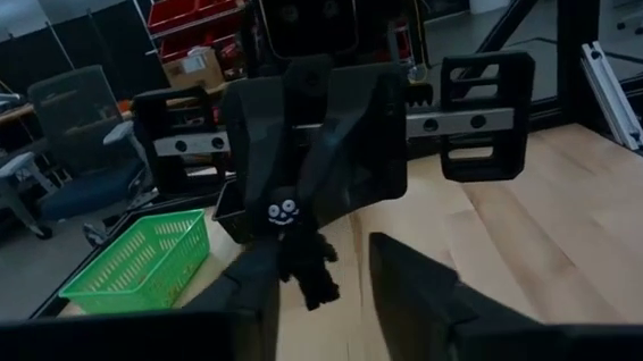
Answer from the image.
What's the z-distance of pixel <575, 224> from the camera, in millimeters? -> approximately 353 mm
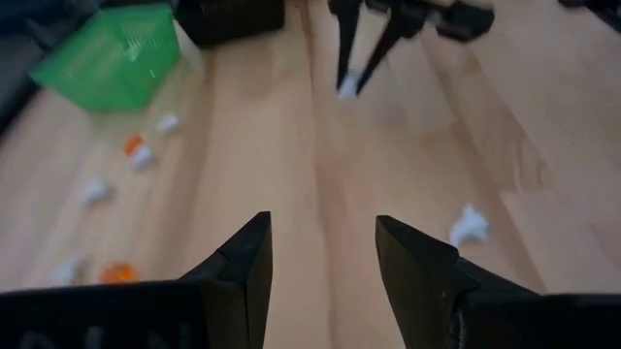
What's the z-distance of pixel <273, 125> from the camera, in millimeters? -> approximately 326 mm
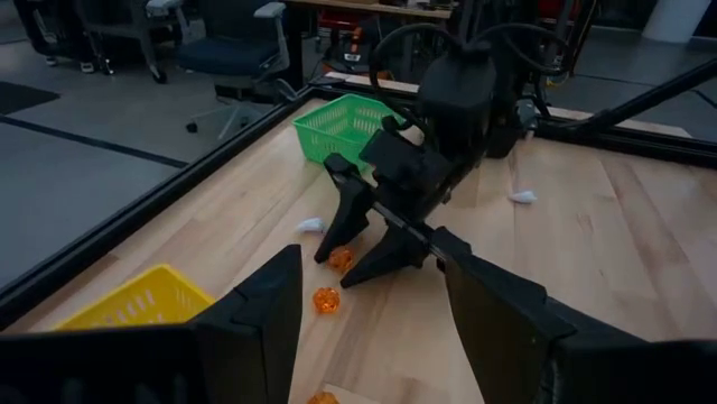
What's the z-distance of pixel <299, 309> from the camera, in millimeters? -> approximately 101 mm
